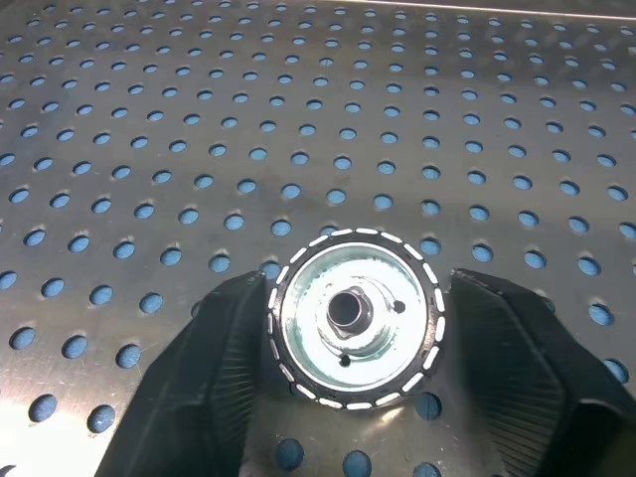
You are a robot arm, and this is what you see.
Q1. Estimate the distance that separates the roller at (353,316) and pixel (104,193). (Unit: inches)
A1. 4.0

Q2. Judging by depth only, is pixel (581,332) nearer to the viewer than pixel (567,213)?
A2. yes

Q3. Is the distance from the camera to pixel (104,193) smaller than the distance from the camera to the roller at (353,316)?
A3. no

Q4. Estimate how far from the lens pixel (368,78) is. (Unit: inches)
A4. 6.7

Q5. From where this photo was taken, how far away is pixel (169,94), in inches?
A5. 6.7

Q6. How far is pixel (555,227) from me, looking through this camera, in inches?
A6. 5.0

